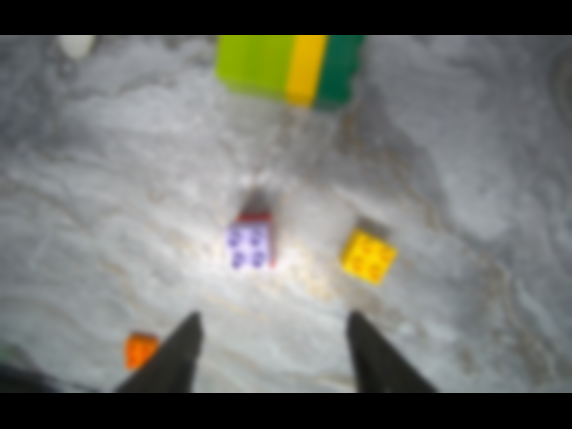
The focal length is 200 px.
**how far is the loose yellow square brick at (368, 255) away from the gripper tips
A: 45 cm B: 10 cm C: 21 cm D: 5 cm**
B

